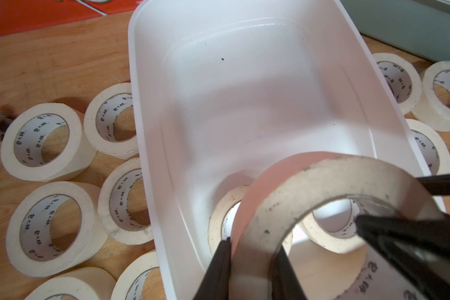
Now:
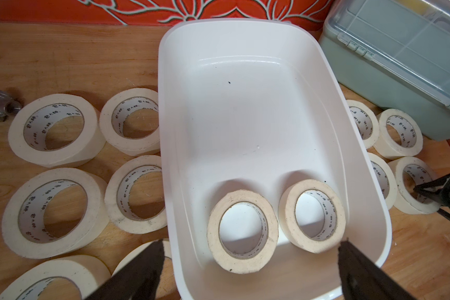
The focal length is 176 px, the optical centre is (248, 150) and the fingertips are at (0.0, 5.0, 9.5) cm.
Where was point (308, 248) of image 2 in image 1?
[332, 248]
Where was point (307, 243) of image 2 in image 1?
[329, 242]
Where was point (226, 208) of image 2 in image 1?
[228, 209]
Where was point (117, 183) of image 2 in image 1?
[108, 192]
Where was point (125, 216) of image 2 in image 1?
[120, 227]
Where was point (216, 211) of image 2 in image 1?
[217, 212]
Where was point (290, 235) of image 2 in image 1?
[308, 233]
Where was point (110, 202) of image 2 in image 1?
[103, 214]
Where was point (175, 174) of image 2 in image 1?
[163, 177]
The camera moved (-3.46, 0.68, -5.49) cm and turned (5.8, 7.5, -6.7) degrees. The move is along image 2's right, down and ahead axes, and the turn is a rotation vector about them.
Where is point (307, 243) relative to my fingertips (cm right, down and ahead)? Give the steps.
Match in image 1: (329, 242)
Lens distortion: small
Without the rotation = (329, 242) rotated by (-5.8, -7.5, 6.7) degrees = (294, 269)
Disparity in y = 269 − 243 = 26 px
Pixels from centre = 269 − 150 = 119 px
Depth = (focal length × move down − pixels from centre × move ahead) / disparity = (176 × 0.68 − 119 × (-5.49)) / 26 = (119.68 − (-653.31)) / 26 = 772.99 / 26 = 29.7 cm
Right of the camera ≈ 10.0 cm
Down from the camera ≈ 14.8 cm
From the fingertips = (right, down, depth) − fingertips = (10.0, 14.8, 29.7) − (0.0, 5.0, 9.5) = (10.0, 9.8, 20.2) cm
Is that point where the fingertips would close? no
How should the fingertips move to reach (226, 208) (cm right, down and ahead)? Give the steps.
Match in image 1: (228, 209)
Lens distortion: small
Without the rotation = (228, 209) rotated by (-5.8, -7.5, 6.7) degrees = (195, 227)
Disparity in x = 195 − 226 = -31 px
Pixels from centre = 195 − 248 = -53 px
Depth = (focal length × move right − pixels from centre × move ahead) / disparity = (176 × (-3.46) − (-53) × (-5.49)) / (-31) = (-608.96 − 290.97) / (-31) = -899.93 / (-31) = 29.0 cm
Right of the camera ≈ -3.5 cm
Down from the camera ≈ 9.1 cm
From the fingertips = (right, down, depth) − fingertips = (-3.5, 9.1, 29.0) − (0.0, 5.0, 9.5) = (-3.5, 4.1, 19.5) cm
Is that point where the fingertips would close? no
